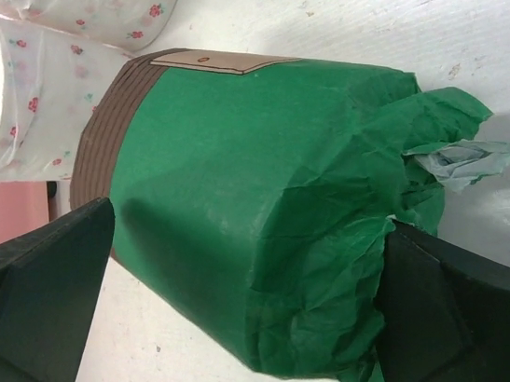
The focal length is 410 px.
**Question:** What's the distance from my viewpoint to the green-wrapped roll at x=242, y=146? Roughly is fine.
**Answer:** Roughly 0.12 metres.

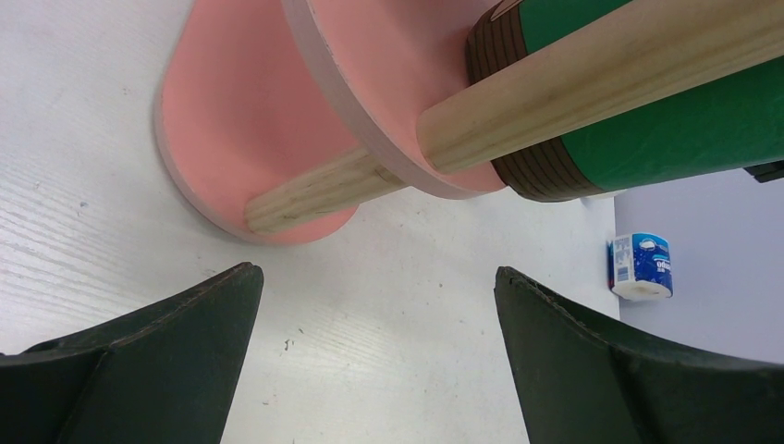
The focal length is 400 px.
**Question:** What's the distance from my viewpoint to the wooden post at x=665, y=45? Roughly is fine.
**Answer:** Roughly 0.11 metres.

